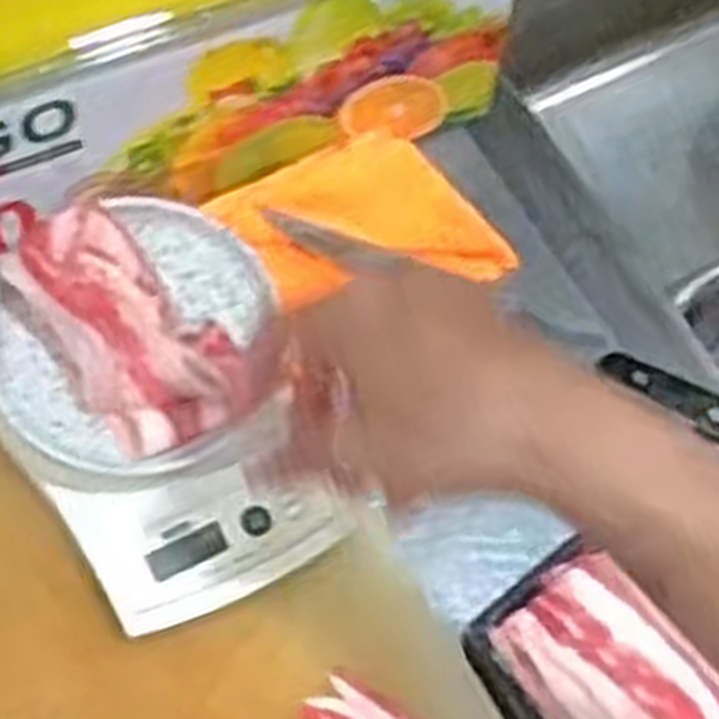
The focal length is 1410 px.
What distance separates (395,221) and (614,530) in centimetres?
34.0

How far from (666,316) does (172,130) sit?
0.331 meters

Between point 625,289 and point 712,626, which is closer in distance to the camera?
point 712,626

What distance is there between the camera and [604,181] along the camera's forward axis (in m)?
1.146

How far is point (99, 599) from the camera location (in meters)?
0.630

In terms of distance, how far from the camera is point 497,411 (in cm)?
43.7

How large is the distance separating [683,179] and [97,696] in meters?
0.738

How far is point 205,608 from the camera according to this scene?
2.040 ft

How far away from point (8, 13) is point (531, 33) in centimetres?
70.2

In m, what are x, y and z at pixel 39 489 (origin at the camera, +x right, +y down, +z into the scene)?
(-0.148, 0.061, 0.645)

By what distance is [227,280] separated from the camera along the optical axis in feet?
2.143

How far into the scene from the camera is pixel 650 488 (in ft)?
1.376

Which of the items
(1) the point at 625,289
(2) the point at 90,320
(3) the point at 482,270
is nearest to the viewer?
(2) the point at 90,320

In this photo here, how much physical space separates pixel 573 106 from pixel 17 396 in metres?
0.656

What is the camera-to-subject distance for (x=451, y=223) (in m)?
0.744

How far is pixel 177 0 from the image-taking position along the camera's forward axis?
67.1 centimetres

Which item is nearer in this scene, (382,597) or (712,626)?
(712,626)

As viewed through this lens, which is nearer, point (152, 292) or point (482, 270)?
point (152, 292)

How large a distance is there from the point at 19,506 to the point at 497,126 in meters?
0.368

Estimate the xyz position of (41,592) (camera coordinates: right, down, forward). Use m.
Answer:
(-0.144, 0.106, 0.630)

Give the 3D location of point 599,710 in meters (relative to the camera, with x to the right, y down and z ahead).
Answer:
(0.106, 0.156, 0.638)

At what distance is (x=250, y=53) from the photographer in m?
0.654

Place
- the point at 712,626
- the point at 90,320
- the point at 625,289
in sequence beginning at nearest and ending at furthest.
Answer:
the point at 712,626 < the point at 90,320 < the point at 625,289
